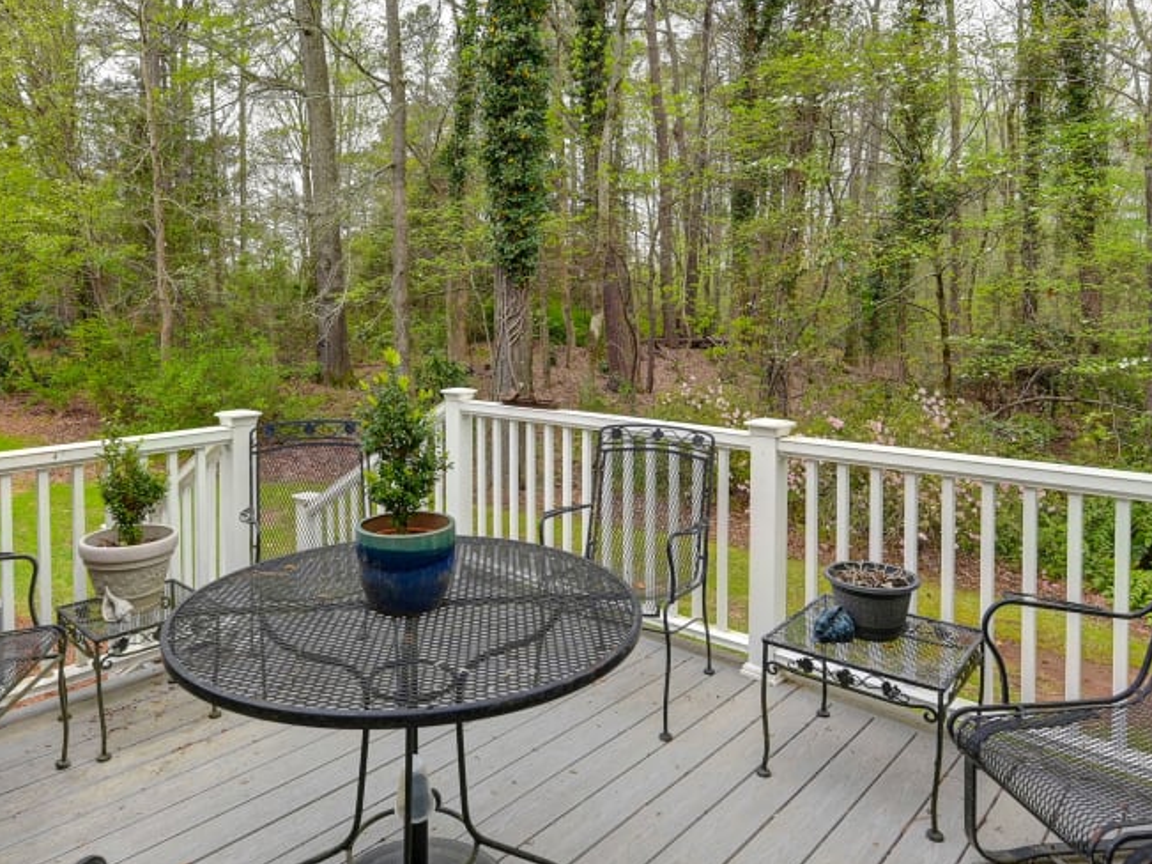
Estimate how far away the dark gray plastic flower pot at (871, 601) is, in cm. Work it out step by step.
Edges: (825, 577), (917, 577)
Actual size ≈ 27.0 cm
Apparent size = 917 - 825 = 92 px
Focal length ≈ 790 px
Distance from the camera = focal length · actual size / apparent size = 790 · 27.0 / 92 = 231.8 cm
